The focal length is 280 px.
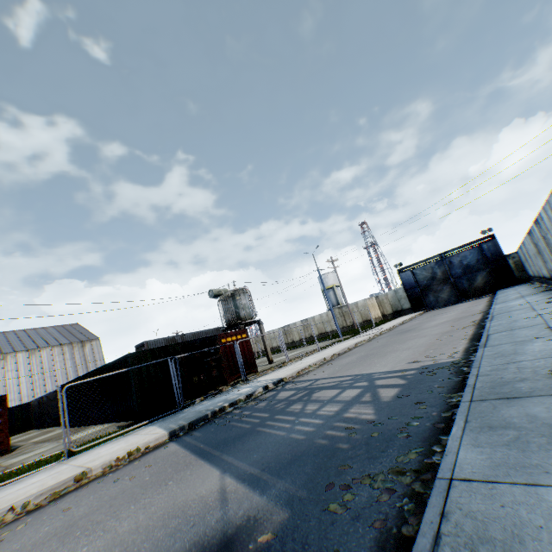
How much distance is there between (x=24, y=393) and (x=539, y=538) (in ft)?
188

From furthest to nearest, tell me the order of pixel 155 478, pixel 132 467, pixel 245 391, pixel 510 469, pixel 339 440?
1. pixel 245 391
2. pixel 132 467
3. pixel 155 478
4. pixel 339 440
5. pixel 510 469

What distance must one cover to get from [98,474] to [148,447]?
4.07 ft

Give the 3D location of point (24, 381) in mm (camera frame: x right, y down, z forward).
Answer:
(-37775, 15875, 41469)

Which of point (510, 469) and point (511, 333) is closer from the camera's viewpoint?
point (510, 469)

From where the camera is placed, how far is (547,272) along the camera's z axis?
51.9ft

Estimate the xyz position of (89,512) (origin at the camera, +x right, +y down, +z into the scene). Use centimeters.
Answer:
(-308, 390, 455)

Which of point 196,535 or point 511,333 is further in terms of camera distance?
point 511,333

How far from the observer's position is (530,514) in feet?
6.10

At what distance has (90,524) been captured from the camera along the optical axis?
4098 mm

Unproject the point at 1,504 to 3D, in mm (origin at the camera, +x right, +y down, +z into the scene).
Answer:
(-5707, 4758, 5734)

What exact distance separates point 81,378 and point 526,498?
2156cm

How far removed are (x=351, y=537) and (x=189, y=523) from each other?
2.11 m

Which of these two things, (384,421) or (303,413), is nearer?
(384,421)

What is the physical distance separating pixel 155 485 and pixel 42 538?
5.15 ft

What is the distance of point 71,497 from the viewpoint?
5.56m

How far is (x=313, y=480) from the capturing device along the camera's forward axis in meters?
3.48

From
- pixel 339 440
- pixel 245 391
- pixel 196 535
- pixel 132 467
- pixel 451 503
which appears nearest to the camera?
pixel 451 503

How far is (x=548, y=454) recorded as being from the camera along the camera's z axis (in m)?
2.38

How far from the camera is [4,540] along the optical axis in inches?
176

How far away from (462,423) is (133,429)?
11.3 m

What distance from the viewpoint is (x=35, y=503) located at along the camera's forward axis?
5723mm

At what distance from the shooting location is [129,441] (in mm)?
8336
